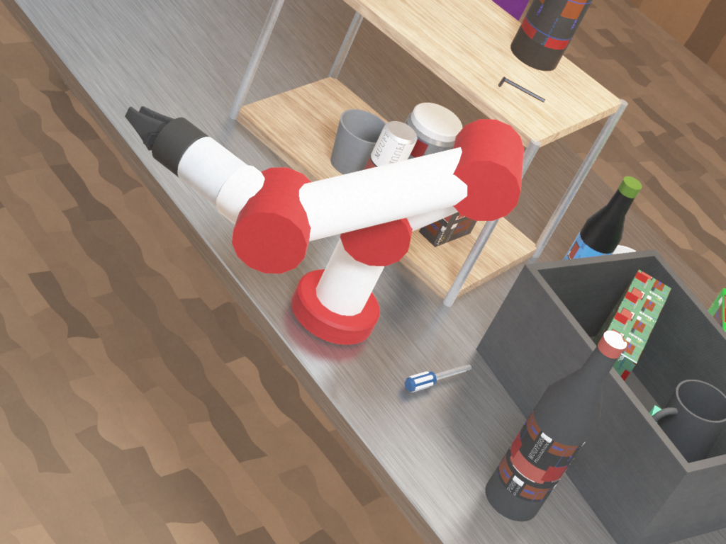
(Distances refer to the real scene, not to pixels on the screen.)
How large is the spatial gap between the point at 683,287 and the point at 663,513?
15.37 inches

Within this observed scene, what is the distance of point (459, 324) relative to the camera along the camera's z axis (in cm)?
229.3

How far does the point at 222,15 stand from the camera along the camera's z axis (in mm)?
2691

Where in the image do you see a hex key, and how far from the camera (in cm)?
[520,88], 222.4 cm

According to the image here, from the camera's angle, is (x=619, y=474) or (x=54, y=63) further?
(x=54, y=63)

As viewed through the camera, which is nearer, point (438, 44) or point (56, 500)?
point (438, 44)

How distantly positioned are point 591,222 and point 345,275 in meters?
0.445

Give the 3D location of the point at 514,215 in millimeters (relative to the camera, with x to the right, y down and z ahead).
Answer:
(248, -92, 2562)

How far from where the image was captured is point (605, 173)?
13.094 feet

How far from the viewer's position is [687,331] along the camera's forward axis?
2.263m

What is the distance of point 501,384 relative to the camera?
2.225 m

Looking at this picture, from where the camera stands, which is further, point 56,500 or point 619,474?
point 56,500

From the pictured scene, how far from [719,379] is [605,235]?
0.914ft

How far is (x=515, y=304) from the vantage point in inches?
86.06

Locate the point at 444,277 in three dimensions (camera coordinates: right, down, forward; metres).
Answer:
(0.121, 0.008, 2.337)

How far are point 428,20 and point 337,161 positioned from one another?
280 mm

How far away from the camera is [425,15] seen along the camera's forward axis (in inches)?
90.07

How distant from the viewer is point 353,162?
7.929 feet

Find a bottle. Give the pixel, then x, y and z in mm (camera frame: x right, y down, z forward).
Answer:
[552, 435], at (235, 203, 1935)
